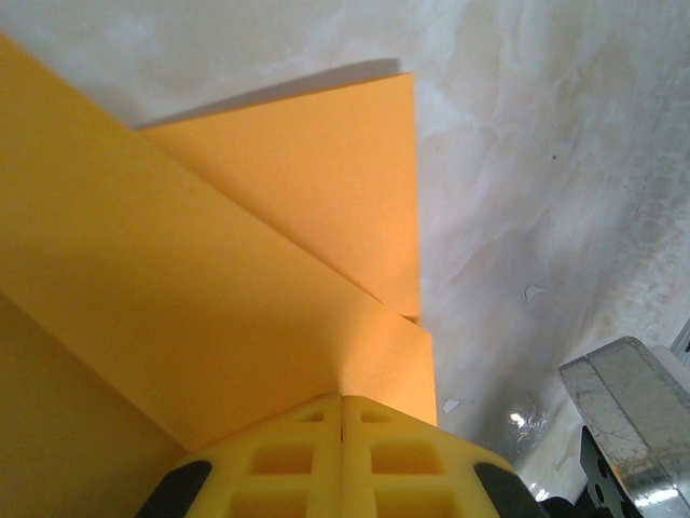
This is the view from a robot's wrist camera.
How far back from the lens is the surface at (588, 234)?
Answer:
Measured from the camera, the surface at (588, 234) is 17.6 cm away.
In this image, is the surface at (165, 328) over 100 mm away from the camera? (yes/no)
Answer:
No.
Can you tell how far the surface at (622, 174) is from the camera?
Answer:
The surface at (622, 174) sits 18.6 cm from the camera.
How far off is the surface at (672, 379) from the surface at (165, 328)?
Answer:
The vector from the surface at (165, 328) to the surface at (672, 379) has a length of 11.7 cm.
